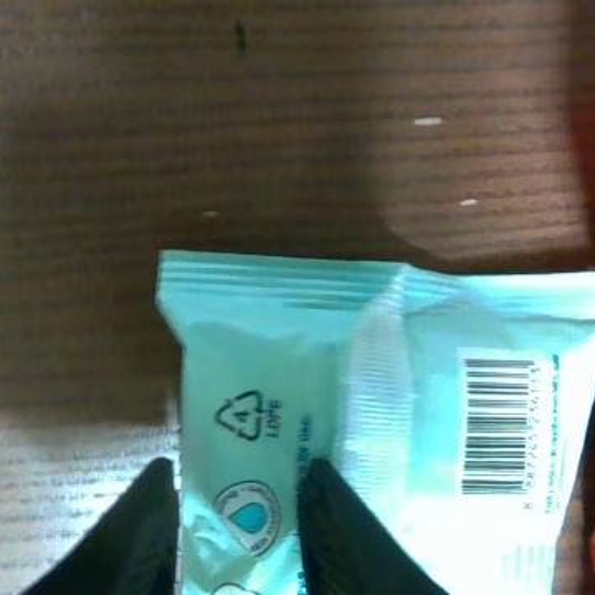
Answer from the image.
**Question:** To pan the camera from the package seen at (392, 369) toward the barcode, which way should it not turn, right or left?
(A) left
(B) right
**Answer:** (A) left

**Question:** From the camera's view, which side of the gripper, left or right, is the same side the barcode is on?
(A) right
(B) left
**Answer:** (A) right

